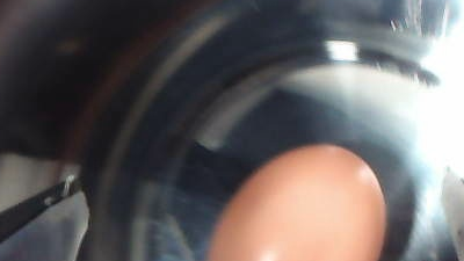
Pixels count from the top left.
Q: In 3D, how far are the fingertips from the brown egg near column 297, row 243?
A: 1.5 cm
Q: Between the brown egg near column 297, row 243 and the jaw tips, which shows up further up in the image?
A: the jaw tips
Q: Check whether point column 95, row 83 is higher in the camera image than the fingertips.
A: yes
